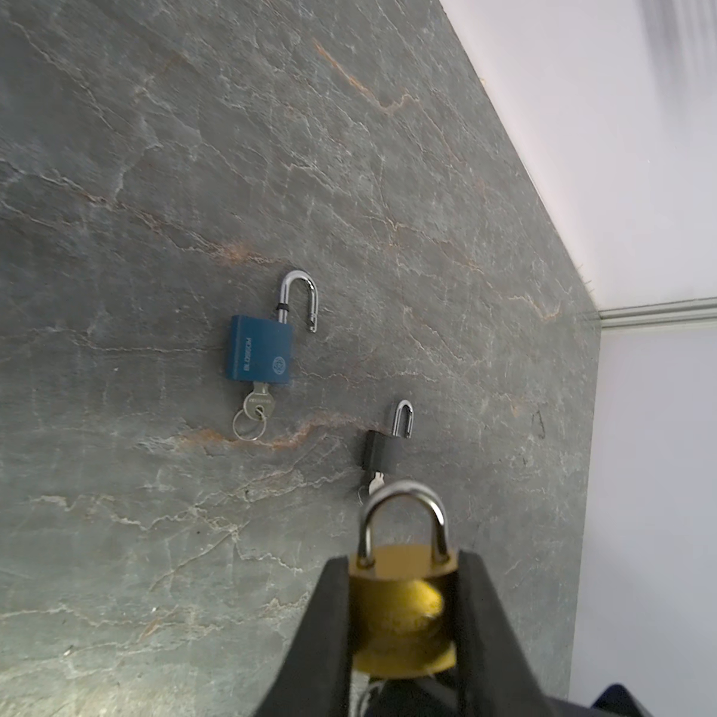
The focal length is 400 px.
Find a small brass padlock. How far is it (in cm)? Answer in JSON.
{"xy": [401, 578], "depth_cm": 8.2}
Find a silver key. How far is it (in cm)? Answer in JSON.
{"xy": [257, 401], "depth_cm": 23.9}
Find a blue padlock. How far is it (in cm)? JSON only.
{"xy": [262, 337], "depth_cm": 23.4}
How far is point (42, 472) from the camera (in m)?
0.171
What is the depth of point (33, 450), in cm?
16.9
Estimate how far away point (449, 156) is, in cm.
42.1
